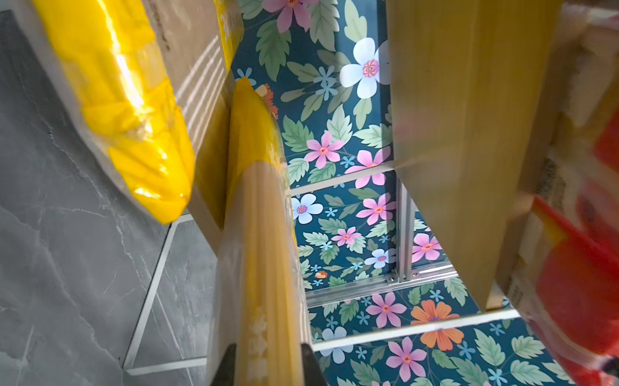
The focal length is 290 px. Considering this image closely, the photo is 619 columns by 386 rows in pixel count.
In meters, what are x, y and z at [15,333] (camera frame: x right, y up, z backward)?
(-0.201, -0.091, -0.173)

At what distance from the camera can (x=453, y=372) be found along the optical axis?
73.0 cm

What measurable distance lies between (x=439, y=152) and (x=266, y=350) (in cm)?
23.0

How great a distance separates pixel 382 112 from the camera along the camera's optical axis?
51.5 centimetres

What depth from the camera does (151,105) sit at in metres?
0.077

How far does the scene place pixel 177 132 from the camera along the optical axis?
9.0 centimetres

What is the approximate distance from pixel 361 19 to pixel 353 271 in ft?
2.002

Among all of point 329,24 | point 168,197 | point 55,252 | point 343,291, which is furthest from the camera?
point 343,291

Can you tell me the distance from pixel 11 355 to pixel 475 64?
33.7cm

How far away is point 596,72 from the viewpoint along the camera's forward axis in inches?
5.03

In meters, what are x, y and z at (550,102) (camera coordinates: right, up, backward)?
(0.106, 0.038, -0.146)

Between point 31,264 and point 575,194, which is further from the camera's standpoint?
point 31,264

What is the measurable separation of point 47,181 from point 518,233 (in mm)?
355

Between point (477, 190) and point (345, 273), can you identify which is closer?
point (477, 190)

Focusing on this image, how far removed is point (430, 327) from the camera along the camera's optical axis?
24.8 cm

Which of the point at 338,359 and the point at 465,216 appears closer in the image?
the point at 465,216

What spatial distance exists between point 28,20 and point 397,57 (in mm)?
289

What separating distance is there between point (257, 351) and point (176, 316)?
365 mm

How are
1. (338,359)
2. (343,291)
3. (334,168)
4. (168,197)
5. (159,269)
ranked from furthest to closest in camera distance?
1. (343,291)
2. (338,359)
3. (334,168)
4. (159,269)
5. (168,197)

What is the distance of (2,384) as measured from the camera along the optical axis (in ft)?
0.524

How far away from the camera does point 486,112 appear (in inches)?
7.15

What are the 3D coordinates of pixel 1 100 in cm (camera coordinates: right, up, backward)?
(-24.2, 6.9, -19.8)

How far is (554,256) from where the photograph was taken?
17.4cm
